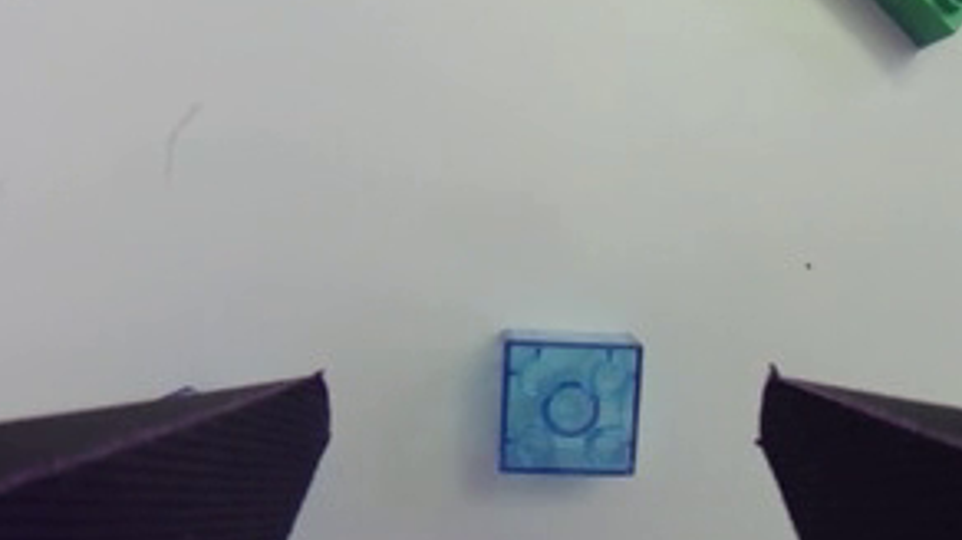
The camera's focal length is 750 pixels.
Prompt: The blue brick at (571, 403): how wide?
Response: ~3.0 centimeters

